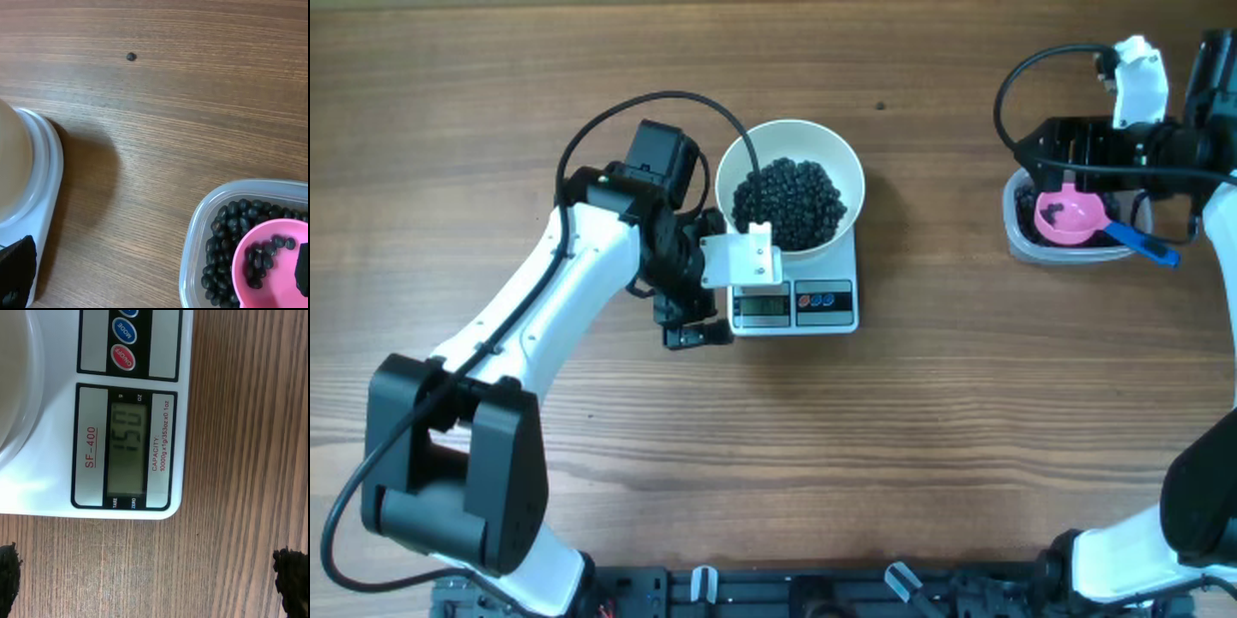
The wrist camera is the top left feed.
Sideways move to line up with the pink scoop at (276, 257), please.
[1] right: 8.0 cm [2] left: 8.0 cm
1
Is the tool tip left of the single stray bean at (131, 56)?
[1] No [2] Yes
1
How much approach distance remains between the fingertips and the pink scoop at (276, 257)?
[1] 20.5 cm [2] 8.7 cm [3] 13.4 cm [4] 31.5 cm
2
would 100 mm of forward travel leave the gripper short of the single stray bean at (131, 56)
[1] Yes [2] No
1
